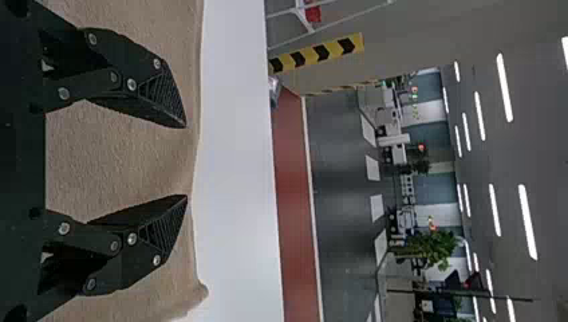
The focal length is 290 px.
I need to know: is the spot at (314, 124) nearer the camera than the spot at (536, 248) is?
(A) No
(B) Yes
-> B
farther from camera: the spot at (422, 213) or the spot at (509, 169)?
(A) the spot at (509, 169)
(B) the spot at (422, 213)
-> B
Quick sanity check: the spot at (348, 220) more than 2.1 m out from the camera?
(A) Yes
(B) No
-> A
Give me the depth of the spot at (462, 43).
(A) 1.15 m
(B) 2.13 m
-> B
